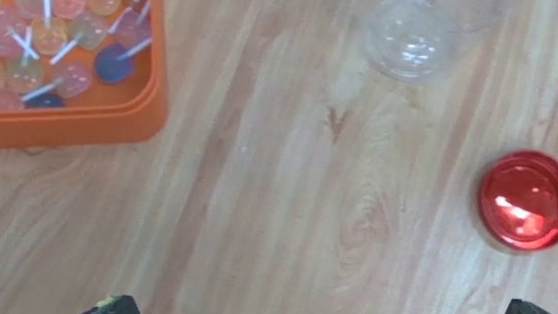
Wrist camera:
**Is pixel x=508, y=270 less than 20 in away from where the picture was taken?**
yes

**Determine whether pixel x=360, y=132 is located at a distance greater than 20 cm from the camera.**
yes

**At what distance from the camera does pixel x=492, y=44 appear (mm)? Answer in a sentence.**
The distance from the camera to pixel x=492, y=44 is 445 mm.

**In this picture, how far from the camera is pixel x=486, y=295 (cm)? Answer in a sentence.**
In camera coordinates, pixel x=486, y=295 has a depth of 40.1 cm.

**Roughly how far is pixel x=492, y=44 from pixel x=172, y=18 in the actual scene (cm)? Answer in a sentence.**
The distance separating pixel x=492, y=44 and pixel x=172, y=18 is roughly 21.0 cm.

